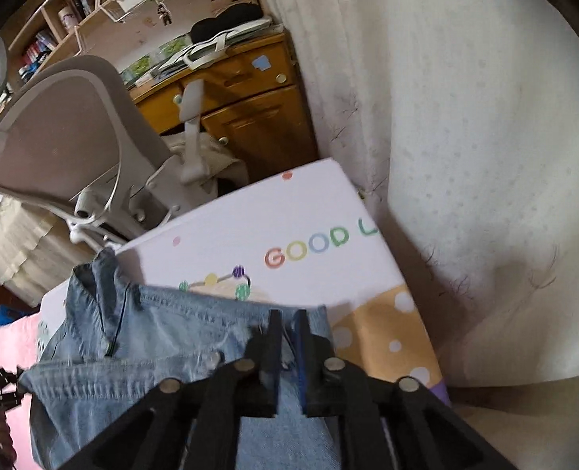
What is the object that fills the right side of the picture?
A pale curtain
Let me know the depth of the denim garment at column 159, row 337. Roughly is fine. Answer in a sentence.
I'd say 204 mm.
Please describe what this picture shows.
A dark gripper is positioned over a blue denim garment lying on a white surface decorated with colourful shapes, with a grey chair, a wooden cabinet and a pale curtain around it.
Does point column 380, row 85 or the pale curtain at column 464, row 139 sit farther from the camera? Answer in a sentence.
Point column 380, row 85 is the more distant one.
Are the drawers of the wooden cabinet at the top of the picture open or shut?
The drawers of the wooden cabinet are shut.
